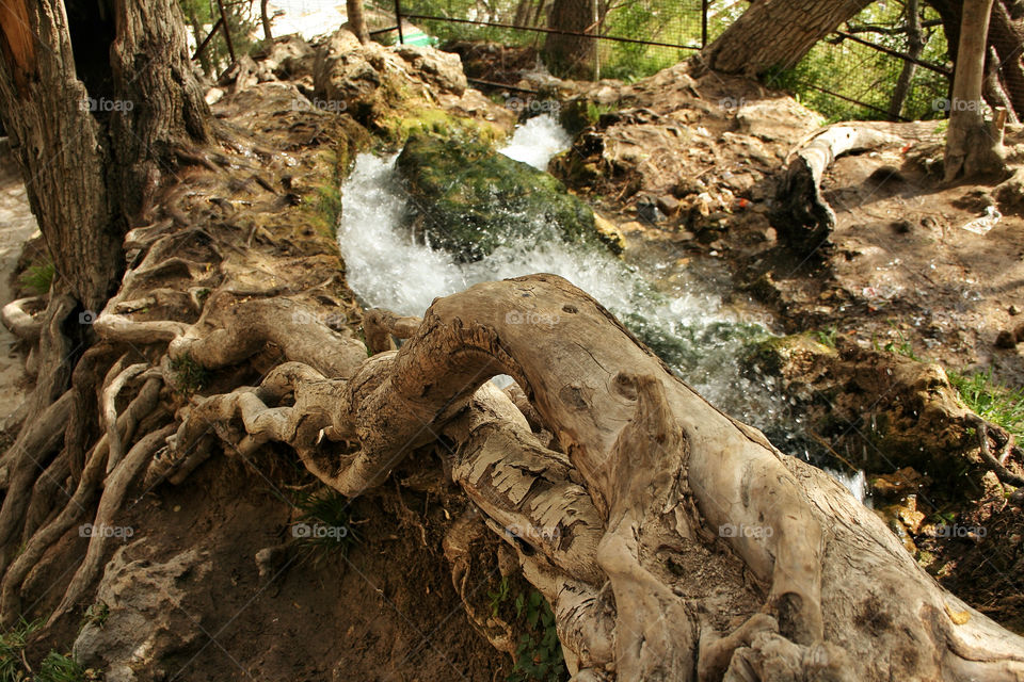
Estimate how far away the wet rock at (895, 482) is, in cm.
405.5
